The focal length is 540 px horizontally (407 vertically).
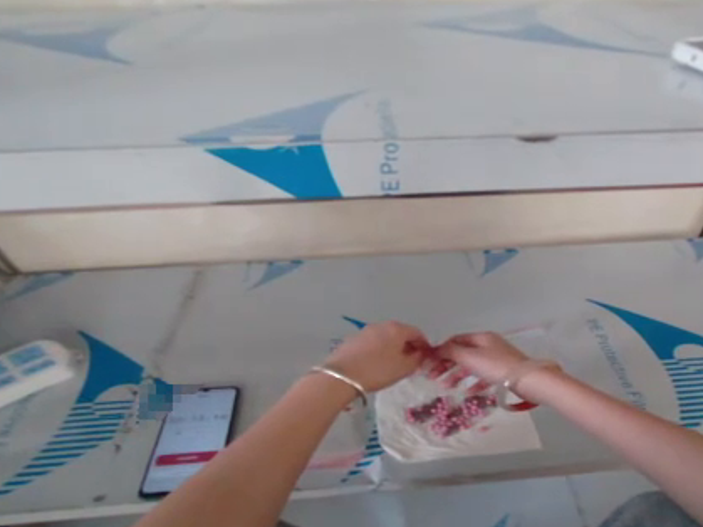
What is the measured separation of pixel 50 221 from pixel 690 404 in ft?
3.059

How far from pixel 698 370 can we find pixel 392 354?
432mm

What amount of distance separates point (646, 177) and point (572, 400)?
0.217 m

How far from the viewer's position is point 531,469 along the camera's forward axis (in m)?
0.505

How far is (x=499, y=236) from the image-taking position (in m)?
0.872

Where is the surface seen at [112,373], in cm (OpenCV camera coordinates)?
(-28.5, 18.4, 69.8)

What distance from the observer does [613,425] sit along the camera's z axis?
315 millimetres

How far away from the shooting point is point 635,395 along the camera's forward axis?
0.560 m

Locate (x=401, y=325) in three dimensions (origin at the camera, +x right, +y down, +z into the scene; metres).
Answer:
(0.044, 0.069, 0.436)

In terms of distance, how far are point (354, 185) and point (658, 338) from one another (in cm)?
59.0

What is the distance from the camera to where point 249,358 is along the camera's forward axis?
0.687 meters

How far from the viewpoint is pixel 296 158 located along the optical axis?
23.4 cm

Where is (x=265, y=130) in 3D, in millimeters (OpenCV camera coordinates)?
(-34, -74, 246)

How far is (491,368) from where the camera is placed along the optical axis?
0.404 metres

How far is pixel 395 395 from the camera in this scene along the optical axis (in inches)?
23.98

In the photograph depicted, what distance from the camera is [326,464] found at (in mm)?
543
